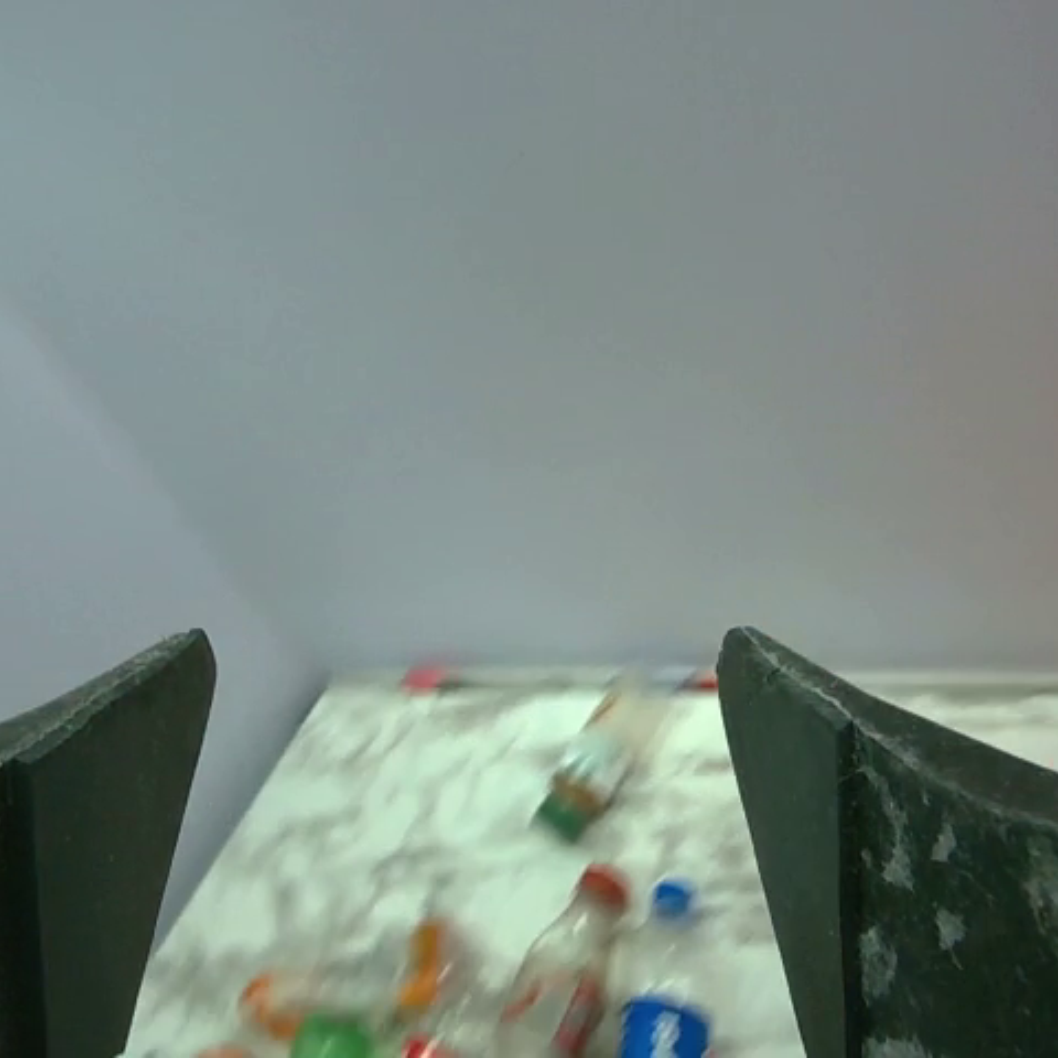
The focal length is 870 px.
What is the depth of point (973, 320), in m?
0.526
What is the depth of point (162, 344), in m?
0.864
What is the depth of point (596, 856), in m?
0.700
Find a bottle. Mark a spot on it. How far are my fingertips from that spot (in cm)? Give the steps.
Where the fingertips would meet: pixel (462, 648), depth: about 14.9 cm
Bottle: pixel (556, 1003), depth: about 56.6 cm
Forward = object depth - fingertip depth = 56.6 - 14.9 = 41.7 cm
Right of the fingertips: about 4.6 cm
Down from the fingertips: about 29.0 cm
Total distance = sqrt(forward^2 + right^2 + down^2) = sqrt(41.7^2 + 4.6^2 + 29.0^2) = 51.0 cm
